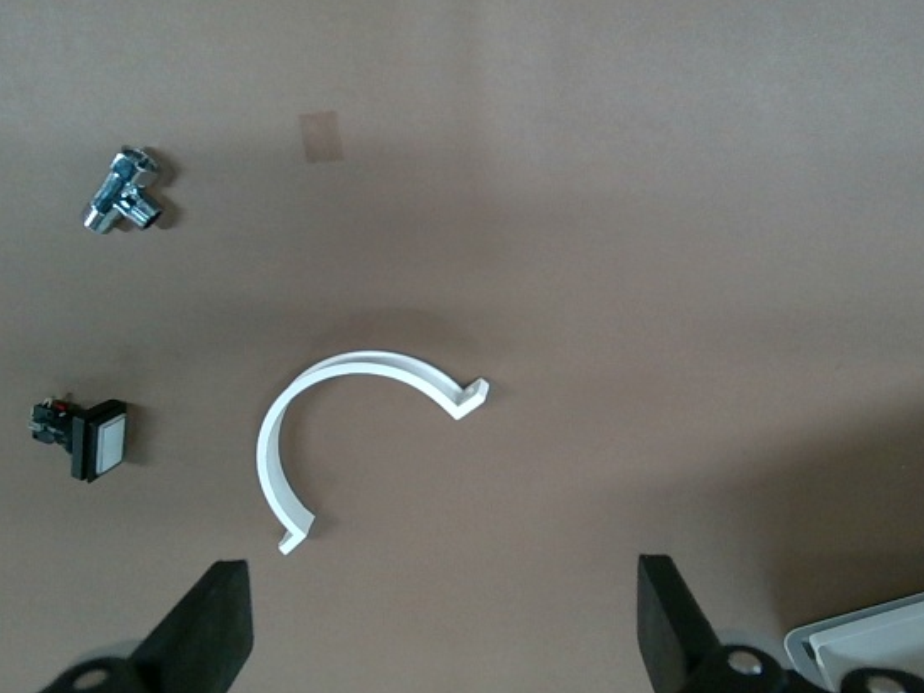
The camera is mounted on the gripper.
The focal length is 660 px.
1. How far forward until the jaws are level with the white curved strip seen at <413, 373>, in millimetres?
275 millimetres
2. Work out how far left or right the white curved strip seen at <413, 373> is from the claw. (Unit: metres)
0.040 metres to the left
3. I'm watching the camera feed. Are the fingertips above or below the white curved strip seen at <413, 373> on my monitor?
below
